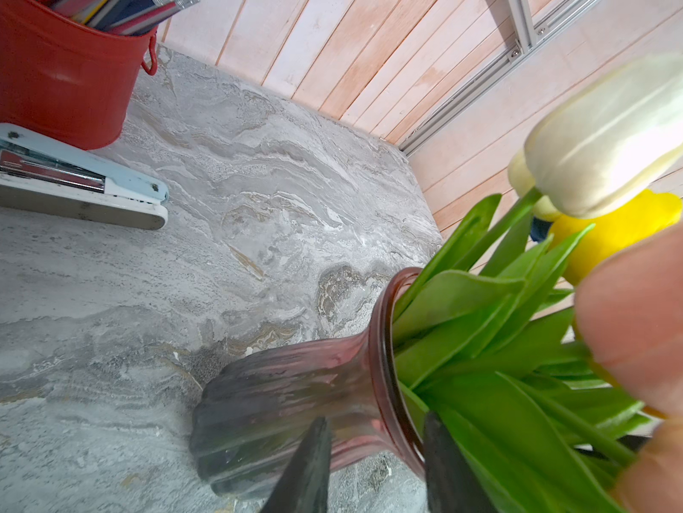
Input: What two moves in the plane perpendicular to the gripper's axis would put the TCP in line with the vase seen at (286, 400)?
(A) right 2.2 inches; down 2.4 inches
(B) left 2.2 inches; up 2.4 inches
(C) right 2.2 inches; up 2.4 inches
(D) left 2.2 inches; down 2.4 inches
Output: D
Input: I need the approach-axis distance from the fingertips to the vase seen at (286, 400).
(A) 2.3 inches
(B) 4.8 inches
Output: A
